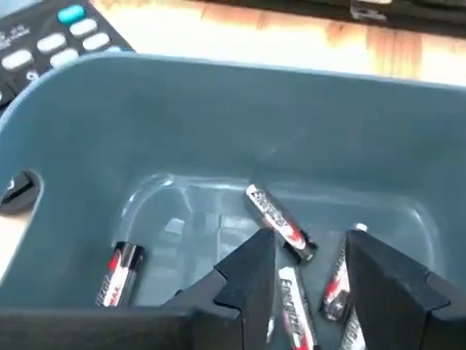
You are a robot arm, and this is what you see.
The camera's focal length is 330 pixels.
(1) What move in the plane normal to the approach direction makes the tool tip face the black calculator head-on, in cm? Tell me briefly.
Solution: Roughly 15.8 centimeters left and 7.1 centimeters up.
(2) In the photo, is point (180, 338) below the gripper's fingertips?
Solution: Yes.
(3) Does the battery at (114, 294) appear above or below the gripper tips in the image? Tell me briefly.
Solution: In the image, the battery at (114, 294) is below the gripper tips.
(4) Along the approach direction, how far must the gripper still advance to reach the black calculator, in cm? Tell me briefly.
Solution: Approx. 11.7 centimeters.
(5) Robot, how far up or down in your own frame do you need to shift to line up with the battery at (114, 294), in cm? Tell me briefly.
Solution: Moving 4.1 centimeters down aligns it.
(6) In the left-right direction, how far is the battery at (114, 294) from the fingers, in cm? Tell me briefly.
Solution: I'd say 8.7 centimeters left.
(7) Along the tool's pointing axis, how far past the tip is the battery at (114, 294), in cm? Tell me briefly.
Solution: Around 2.8 centimeters to go.
